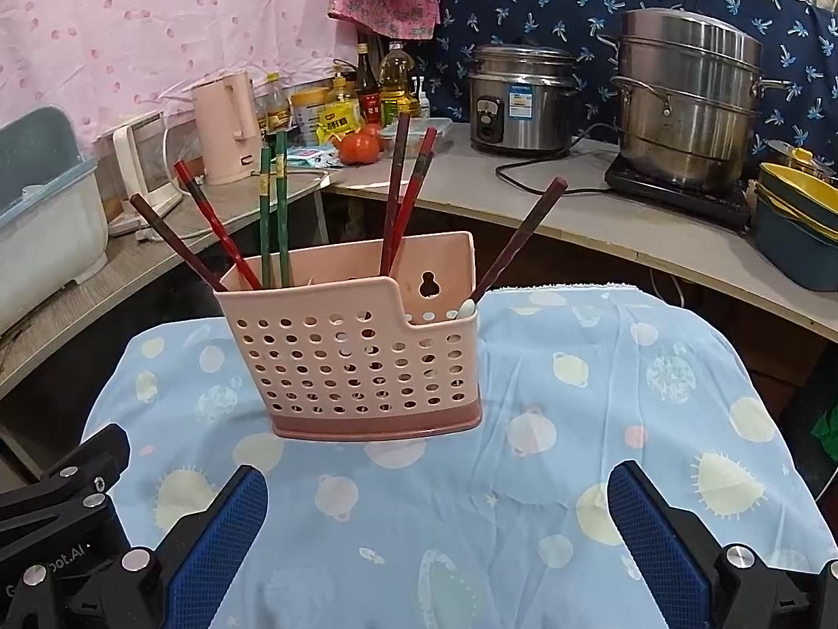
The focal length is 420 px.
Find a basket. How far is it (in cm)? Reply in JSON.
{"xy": [353, 354], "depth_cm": 29.1}
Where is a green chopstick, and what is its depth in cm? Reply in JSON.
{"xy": [282, 160], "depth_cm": 28.2}
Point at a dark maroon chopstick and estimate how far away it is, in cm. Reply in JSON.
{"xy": [137, 200], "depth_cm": 20.1}
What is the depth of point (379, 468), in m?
0.319
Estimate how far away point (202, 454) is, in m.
0.330
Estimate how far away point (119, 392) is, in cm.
38.5
